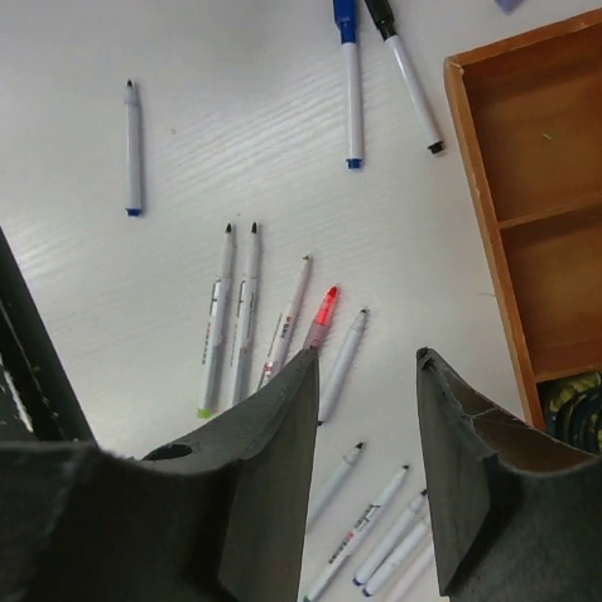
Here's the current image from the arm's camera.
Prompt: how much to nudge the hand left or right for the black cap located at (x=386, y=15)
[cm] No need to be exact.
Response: right 1 cm

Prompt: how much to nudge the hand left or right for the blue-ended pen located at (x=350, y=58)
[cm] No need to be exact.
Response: left 1 cm

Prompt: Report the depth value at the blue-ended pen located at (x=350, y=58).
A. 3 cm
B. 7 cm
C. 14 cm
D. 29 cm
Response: D

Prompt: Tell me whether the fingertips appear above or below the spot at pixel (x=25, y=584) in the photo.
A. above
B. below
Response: A

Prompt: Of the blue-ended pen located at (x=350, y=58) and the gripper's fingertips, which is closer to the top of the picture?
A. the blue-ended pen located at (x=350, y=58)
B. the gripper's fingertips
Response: A

